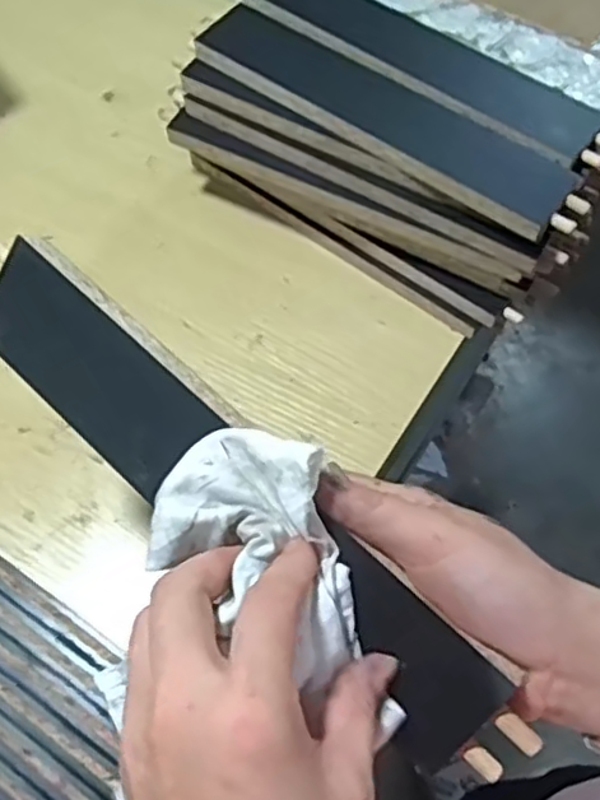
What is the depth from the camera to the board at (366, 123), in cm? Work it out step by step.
Opposite edges: (203, 30), (557, 211)
True size parallel to the image plane ≈ 27.7 cm
Size in the image = √((557 - 203)² + (211 - 30)²) = 398 px
Focal length ≈ 780 px
Distance from the camera = focal length × true size / size in the image = 780 × 27.7 / 398 = 54.3 cm
